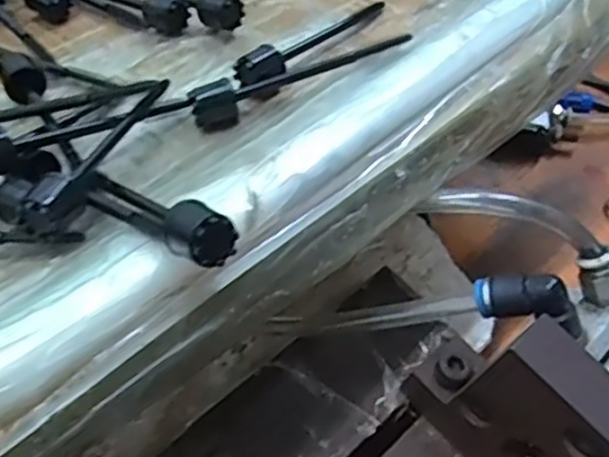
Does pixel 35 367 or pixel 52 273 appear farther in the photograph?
pixel 52 273

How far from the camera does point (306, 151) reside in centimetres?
22.4

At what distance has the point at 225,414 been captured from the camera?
0.259 m

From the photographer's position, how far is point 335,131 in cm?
23.1

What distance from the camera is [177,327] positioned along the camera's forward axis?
19.2 cm

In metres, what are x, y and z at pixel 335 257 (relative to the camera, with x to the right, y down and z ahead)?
(0.010, 0.009, 0.225)

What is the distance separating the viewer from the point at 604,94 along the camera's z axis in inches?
19.97

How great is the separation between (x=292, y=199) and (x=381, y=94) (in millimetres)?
56

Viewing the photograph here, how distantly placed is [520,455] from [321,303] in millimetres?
104

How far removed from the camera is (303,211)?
0.216 metres

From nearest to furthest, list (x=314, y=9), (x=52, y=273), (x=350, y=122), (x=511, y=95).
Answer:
(x=52, y=273), (x=350, y=122), (x=511, y=95), (x=314, y=9)

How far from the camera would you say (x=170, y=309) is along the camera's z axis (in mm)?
190

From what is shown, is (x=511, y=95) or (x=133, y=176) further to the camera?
(x=511, y=95)

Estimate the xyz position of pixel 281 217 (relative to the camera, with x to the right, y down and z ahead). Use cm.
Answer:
(-0.7, -0.3, 21.1)

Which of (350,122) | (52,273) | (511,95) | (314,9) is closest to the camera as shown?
(52,273)

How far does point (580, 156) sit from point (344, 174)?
287 mm

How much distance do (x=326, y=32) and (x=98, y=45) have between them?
97mm

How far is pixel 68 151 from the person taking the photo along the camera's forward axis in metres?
0.232

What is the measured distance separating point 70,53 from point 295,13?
9.8 cm

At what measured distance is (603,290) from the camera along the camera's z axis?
0.828 ft

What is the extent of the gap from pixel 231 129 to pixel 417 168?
0.225 ft

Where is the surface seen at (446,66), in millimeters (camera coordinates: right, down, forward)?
(51, -59, 257)
